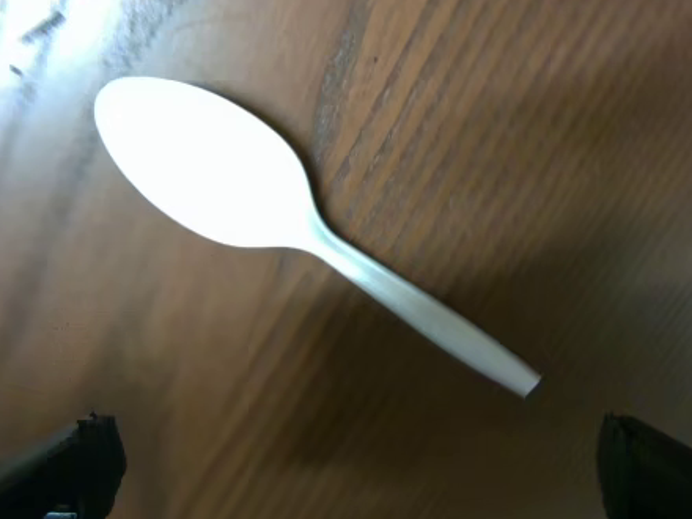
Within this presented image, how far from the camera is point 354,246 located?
0.167m

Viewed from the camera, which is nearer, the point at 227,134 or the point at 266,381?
the point at 227,134

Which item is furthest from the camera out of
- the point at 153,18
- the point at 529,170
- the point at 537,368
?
the point at 537,368

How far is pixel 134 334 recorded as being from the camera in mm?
171

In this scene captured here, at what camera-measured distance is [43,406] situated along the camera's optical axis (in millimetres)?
178

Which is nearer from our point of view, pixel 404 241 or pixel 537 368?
pixel 404 241

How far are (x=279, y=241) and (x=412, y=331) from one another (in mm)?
57

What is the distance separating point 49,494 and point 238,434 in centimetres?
11.6

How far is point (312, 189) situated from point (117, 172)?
0.191 ft

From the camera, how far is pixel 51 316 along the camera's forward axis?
0.166 m

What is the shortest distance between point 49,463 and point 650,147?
0.589ft

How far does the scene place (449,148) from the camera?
0.158 m

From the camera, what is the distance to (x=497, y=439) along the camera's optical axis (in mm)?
198

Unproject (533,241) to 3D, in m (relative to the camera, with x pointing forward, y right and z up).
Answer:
(0.171, 0.063, 0.006)

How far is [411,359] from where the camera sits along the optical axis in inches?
7.20

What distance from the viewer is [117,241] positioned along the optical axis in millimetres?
160

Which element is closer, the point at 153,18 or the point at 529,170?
the point at 153,18

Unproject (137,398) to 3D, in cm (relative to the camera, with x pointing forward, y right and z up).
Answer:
(17.9, -7.3, -4.9)

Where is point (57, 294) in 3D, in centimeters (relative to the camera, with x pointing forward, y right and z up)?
(16.4, -9.3, -1.1)

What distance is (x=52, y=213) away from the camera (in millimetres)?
155

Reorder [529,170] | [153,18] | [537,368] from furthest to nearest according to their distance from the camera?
1. [537,368]
2. [529,170]
3. [153,18]

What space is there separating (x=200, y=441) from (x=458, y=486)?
0.104 metres
